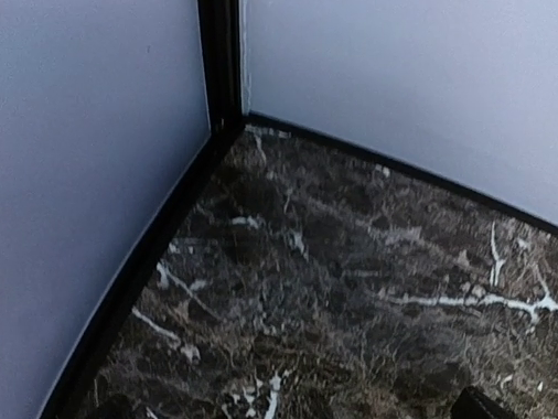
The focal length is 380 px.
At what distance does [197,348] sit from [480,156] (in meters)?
0.33

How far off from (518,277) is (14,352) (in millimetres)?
433

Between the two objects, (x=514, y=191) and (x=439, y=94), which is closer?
(x=439, y=94)

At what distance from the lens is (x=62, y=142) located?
218 mm

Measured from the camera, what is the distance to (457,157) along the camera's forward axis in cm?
36.7

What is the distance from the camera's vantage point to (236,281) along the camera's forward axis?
0.30m

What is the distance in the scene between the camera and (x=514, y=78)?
0.900ft

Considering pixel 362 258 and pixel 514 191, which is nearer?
pixel 362 258

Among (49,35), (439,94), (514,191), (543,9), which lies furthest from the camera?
(514,191)

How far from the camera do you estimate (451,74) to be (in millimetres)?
301

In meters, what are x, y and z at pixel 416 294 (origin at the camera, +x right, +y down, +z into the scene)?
(0.116, 0.072, 0.301)

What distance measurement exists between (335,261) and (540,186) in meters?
0.24

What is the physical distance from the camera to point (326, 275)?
0.31 metres

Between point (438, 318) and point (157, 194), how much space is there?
282mm

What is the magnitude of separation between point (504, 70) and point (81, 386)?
43.7cm

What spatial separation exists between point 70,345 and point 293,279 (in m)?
0.20

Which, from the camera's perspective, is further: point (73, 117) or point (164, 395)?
point (164, 395)

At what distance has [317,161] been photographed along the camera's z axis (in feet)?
1.24

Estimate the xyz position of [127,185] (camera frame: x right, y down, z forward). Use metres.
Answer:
(-0.130, -0.021, 0.308)

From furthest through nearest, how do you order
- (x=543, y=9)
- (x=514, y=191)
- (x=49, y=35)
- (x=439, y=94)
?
(x=514, y=191)
(x=439, y=94)
(x=543, y=9)
(x=49, y=35)

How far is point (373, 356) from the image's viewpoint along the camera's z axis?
0.890 feet

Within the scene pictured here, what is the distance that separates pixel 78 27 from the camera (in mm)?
196

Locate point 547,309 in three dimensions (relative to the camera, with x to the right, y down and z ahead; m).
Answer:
(0.259, 0.095, 0.292)
